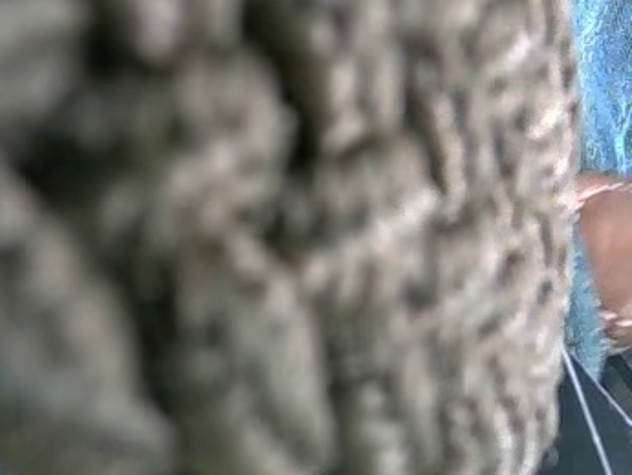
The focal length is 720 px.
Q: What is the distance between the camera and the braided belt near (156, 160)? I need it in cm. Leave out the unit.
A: 4.5
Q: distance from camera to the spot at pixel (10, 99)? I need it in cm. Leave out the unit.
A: 4.3
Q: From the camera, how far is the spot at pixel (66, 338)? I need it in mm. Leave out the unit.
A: 46
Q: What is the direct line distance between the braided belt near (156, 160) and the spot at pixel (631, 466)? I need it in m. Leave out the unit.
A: 0.048
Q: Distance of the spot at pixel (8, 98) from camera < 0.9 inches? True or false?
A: false
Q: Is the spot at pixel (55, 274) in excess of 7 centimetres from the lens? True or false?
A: false
